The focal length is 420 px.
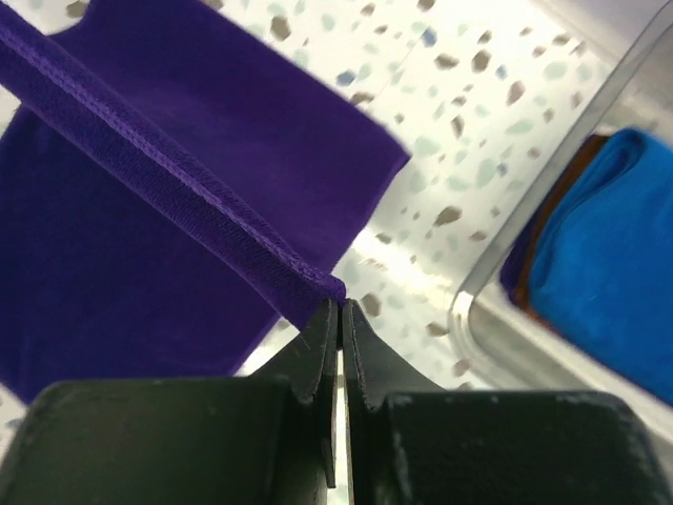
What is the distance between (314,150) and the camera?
13.43 inches

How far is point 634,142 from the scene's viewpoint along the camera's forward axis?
275mm

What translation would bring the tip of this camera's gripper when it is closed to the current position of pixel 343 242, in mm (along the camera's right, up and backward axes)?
(0, 32, -193)

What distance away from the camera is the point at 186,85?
1.120ft

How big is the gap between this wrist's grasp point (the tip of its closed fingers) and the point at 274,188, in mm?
205

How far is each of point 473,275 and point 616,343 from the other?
0.117m

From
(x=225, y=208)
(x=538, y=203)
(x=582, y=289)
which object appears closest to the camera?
(x=225, y=208)

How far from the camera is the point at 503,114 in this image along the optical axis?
36.1 cm

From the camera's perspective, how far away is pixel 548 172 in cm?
34.4

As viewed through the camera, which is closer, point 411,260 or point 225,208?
point 225,208

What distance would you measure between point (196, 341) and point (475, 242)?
0.837ft

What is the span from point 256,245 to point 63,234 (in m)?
0.286

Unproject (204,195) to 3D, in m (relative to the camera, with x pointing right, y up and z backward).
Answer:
(-0.052, 0.024, -0.153)

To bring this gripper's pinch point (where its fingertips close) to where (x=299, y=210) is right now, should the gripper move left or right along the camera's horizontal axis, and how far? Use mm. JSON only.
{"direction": "left", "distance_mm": 35}

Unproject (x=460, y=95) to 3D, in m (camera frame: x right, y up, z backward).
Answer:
(0.101, 0.143, -0.360)

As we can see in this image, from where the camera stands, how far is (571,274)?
28.2cm

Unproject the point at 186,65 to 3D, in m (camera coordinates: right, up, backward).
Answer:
(-0.132, 0.161, -0.342)

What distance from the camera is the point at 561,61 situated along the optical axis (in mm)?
361

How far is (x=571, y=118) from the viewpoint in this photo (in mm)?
363

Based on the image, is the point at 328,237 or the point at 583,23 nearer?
the point at 328,237

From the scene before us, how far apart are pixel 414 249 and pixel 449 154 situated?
89 mm

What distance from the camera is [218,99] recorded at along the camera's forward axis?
1.121ft

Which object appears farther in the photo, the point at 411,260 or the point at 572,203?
the point at 411,260

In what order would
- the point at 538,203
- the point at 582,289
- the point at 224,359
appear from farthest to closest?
the point at 224,359
the point at 538,203
the point at 582,289

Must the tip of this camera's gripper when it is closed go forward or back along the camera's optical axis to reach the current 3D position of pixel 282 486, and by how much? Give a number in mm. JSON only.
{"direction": "back", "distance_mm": 109}

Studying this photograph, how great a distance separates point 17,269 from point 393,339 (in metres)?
0.327

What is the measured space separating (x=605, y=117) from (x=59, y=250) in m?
0.487
